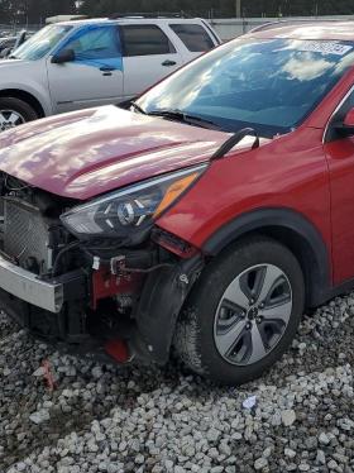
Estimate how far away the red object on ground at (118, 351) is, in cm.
288.3
